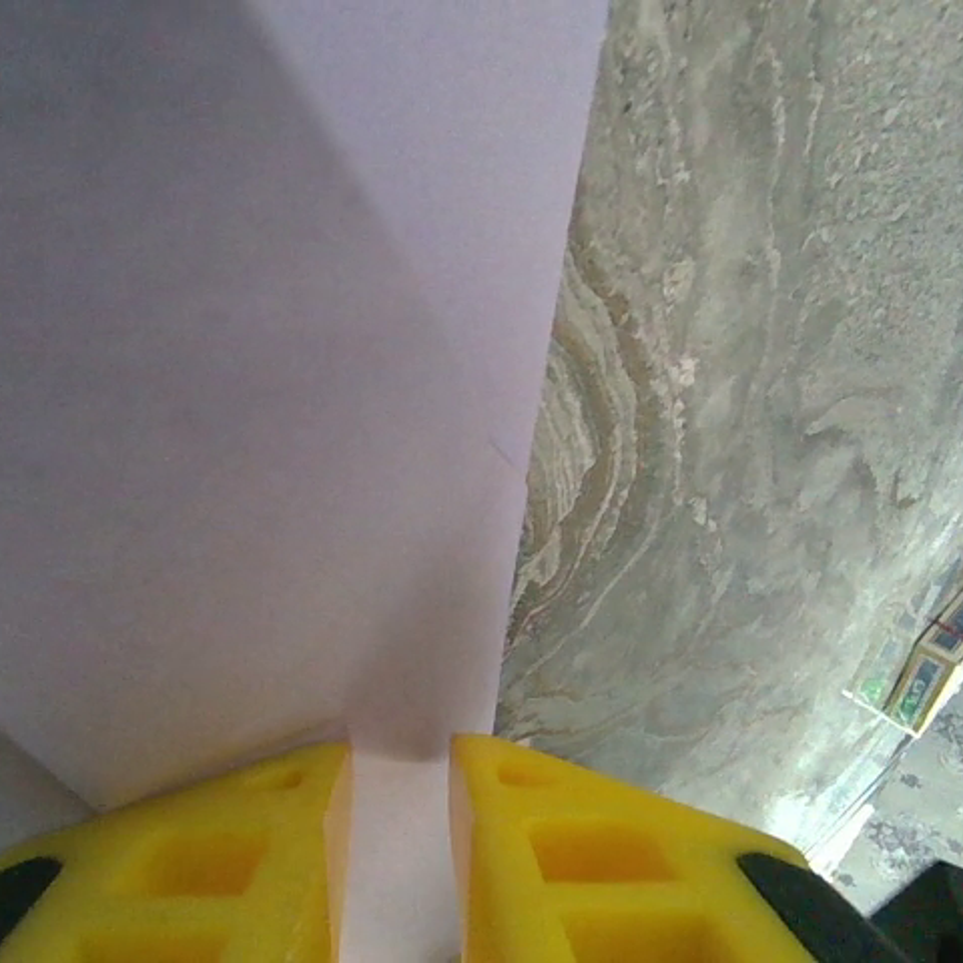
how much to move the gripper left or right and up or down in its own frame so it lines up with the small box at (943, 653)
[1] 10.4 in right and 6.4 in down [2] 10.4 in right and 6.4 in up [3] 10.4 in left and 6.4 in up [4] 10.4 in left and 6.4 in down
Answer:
1
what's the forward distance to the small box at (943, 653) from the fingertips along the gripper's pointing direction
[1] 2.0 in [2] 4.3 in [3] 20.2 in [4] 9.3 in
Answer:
4
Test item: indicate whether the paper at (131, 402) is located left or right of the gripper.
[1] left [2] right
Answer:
1
